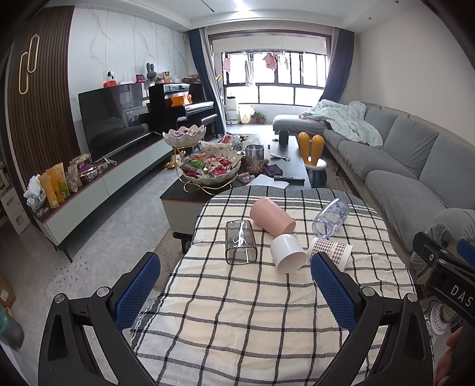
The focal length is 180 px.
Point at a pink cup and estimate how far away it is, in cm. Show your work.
Position in the image: (266, 213)
Edges: (254, 204), (290, 233)
Span in the image = √((290 - 254)² + (233 - 204)²) = 46 px
True span ≈ 11.6 cm
Depth = focal length × true span / span in the image = 180 × 11.6 / 46 = 45.4 cm
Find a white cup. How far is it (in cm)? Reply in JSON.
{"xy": [289, 256], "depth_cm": 33.2}
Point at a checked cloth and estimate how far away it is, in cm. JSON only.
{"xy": [221, 323], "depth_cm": 27.1}
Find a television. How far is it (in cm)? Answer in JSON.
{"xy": [111, 111], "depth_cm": 139.2}
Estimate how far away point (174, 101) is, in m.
2.149
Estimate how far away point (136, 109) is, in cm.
178.0
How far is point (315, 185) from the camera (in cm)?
150.4
